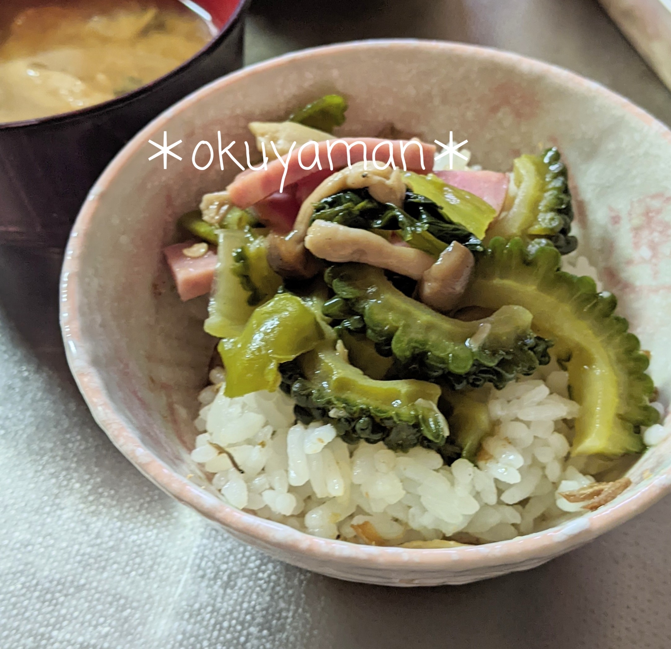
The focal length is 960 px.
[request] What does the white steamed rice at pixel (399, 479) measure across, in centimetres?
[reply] Roughly 9.5 cm.
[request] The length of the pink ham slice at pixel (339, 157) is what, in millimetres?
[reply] Roughly 46 mm.
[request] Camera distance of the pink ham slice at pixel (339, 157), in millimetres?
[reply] Roughly 208 mm.
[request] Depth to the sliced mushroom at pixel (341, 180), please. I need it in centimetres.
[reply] Roughly 19.5 cm.
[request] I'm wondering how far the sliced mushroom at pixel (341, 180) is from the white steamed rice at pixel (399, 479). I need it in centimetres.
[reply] Roughly 6.2 cm.
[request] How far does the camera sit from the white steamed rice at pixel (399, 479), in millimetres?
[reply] Roughly 193 mm.
